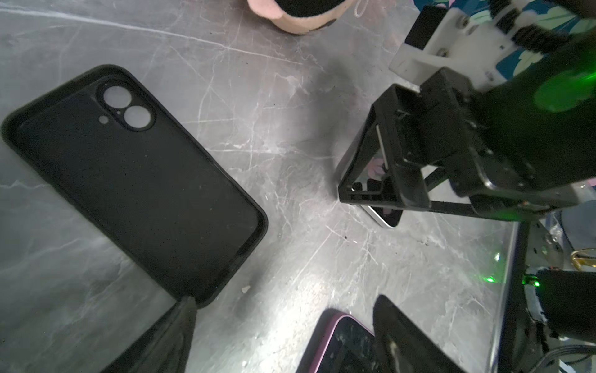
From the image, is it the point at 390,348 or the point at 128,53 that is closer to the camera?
the point at 390,348

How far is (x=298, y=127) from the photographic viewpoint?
193 mm

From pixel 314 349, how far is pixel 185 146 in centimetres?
16.8

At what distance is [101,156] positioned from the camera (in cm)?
13.3

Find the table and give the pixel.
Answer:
(290, 129)

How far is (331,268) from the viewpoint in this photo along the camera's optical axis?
0.171 meters

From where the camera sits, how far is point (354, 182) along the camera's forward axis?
0.563ft

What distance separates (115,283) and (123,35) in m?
0.166

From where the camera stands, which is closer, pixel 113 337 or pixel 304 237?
pixel 113 337

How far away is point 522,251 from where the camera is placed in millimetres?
257

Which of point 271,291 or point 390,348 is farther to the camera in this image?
point 271,291

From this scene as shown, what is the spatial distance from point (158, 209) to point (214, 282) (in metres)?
0.058

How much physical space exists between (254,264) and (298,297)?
4.1cm

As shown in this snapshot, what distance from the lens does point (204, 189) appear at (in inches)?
5.91

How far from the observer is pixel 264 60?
198 mm

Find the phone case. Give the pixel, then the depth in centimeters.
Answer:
(135, 180), 13.6 centimeters

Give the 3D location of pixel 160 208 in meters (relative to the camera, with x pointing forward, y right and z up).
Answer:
(0.138, -0.083, -0.012)

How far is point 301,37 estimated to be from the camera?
0.223 meters

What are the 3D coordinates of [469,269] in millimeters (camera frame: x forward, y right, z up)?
(227, 201, -82)
